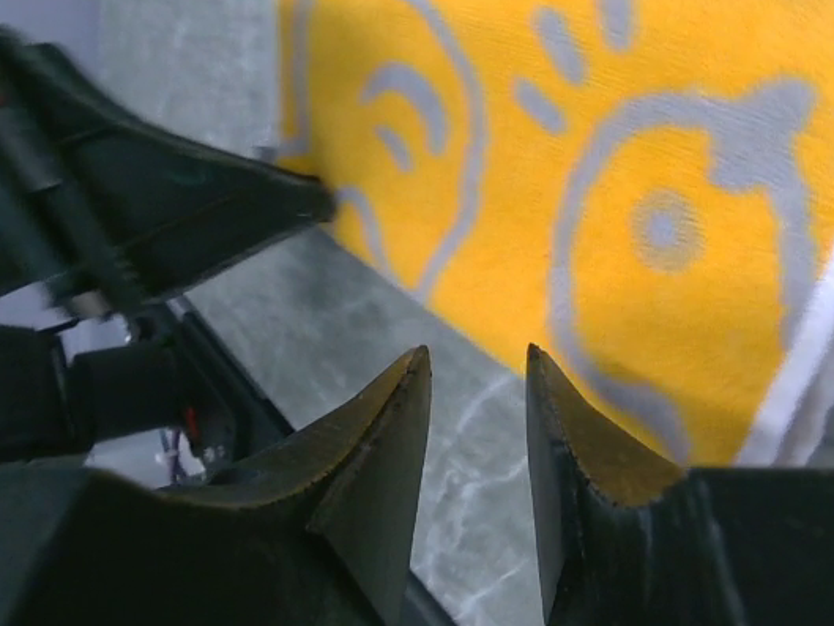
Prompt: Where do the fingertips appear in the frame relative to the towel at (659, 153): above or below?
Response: The fingertips appear below the towel at (659, 153) in the frame.

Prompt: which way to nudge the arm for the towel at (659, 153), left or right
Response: Confirmed: right.

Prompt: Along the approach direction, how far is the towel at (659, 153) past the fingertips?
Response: 1.7 in ahead.

